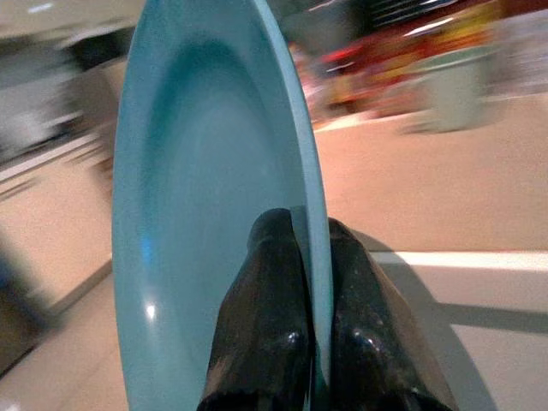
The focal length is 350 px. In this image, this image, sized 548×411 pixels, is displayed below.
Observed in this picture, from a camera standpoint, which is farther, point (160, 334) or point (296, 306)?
point (160, 334)

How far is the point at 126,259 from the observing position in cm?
21.1

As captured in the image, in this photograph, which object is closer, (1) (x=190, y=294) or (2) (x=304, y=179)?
(2) (x=304, y=179)

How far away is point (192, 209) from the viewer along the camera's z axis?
17.2 centimetres

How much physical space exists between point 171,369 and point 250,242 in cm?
14.3

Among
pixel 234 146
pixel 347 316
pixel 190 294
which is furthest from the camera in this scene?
pixel 190 294

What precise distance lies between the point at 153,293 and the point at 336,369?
0.174 meters

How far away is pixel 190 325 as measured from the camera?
0.182 metres

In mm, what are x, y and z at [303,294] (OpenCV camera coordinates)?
(6, 17, 65)

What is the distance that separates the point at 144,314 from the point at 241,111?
0.145m

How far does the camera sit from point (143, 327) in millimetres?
205

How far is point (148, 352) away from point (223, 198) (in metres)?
0.116

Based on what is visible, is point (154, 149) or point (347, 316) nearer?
point (347, 316)

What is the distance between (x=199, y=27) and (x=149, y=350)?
17.1 cm

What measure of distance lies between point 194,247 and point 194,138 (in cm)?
5.4

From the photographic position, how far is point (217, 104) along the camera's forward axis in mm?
141

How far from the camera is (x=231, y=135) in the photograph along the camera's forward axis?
133mm

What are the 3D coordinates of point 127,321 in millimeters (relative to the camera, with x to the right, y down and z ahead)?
(-87, 71, 206)

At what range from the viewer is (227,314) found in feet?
0.207

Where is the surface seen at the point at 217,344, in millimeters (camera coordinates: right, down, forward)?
(-10, 25, 60)

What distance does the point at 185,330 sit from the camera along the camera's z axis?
18.6 cm

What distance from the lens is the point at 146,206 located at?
20.7 centimetres

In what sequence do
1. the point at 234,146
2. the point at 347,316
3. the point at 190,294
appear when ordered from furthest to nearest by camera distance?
the point at 190,294, the point at 234,146, the point at 347,316
